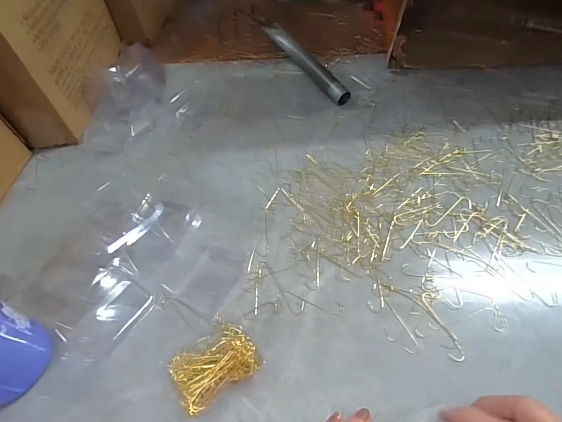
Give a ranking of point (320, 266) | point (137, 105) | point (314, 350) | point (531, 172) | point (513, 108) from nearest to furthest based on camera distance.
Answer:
point (314, 350)
point (320, 266)
point (531, 172)
point (513, 108)
point (137, 105)

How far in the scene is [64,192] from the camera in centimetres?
44.0

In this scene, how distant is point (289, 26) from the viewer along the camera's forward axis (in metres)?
0.694

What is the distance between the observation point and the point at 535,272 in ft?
1.137

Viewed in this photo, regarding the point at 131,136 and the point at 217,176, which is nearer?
the point at 217,176

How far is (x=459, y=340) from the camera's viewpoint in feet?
1.019

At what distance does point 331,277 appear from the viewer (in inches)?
14.04

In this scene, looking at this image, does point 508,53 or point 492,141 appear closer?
point 492,141

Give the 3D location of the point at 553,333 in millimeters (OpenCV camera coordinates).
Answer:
(242, 108, 314)

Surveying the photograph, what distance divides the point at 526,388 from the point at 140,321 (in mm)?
345

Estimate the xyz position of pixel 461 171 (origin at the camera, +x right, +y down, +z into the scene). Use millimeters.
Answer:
(218, -47, 427)

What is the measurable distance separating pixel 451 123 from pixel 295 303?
32.7 cm

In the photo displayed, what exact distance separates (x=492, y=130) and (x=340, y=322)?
0.337 meters

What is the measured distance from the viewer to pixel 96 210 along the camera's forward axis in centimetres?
41.8

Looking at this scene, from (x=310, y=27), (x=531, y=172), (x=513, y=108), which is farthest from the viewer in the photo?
(x=310, y=27)

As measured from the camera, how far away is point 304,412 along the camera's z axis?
0.943ft

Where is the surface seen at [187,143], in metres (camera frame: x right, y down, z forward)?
(-0.130, -0.094, 0.490)

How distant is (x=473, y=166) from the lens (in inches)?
17.06

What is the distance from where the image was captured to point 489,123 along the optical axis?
18.63 inches

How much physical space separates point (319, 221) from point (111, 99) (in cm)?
39.2

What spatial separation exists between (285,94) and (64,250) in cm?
36.7

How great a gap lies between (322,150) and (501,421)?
33.2cm

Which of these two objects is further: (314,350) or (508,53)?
(508,53)
